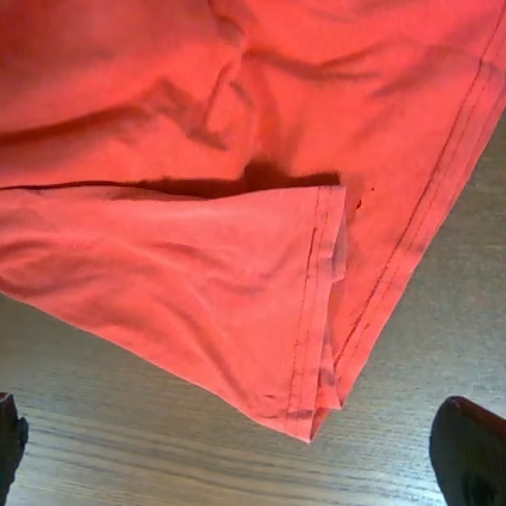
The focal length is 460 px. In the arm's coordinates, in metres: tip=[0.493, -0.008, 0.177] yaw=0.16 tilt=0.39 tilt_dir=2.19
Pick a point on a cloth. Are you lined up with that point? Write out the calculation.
Cloth: at (182, 163)
Where the gripper would land: (281, 287)
Offset right in the image ≈ -0.057 m
Offset up in the image ≈ 0.071 m
Image right, in the arm's axes = (cos(yaw), sin(yaw)) = (cos(0.16), sin(0.16)) = (0.987, 0.159)
Image up, in the arm's axes = (-sin(yaw), cos(yaw)) = (-0.159, 0.987)
Move = offset right × image right + offset up × image up = -0.057 × (0.987, 0.159) + 0.071 × (-0.159, 0.987) = (-0.068, 0.061) m
Target = tip + move = (0.493, -0.008) + (-0.068, 0.061) = (0.425, 0.053) m
Length of the move = √((-0.068)² + 0.061²) = 0.091 m
Lined up (within 0.02 m)? 0.091 ≥ 0.02, so no
